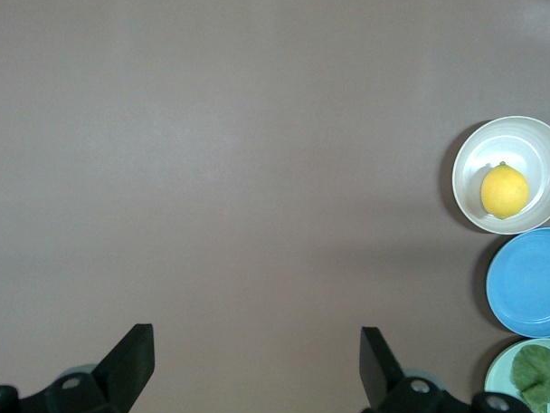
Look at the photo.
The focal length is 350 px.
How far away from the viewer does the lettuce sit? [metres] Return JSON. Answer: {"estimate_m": 0.614}
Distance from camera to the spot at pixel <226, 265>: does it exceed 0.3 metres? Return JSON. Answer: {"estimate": true}
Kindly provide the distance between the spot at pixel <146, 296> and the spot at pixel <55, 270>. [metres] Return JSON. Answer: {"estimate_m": 0.174}
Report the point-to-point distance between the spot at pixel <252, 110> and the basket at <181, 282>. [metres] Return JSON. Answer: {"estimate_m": null}
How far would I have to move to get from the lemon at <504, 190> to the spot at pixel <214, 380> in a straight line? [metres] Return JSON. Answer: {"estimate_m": 0.601}
